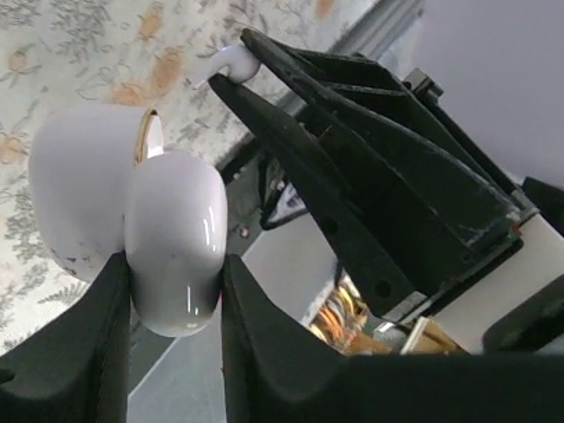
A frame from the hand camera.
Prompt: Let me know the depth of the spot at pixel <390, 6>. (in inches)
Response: ~26.8 in.

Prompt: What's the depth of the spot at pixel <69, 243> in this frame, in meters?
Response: ~0.135 m.

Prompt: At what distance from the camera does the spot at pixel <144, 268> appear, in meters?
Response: ~0.124 m.

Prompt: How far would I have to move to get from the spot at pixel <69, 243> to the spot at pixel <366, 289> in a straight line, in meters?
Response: ~0.143 m.

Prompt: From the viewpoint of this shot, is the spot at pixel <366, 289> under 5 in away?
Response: No.

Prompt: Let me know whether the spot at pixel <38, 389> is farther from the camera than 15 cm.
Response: No.

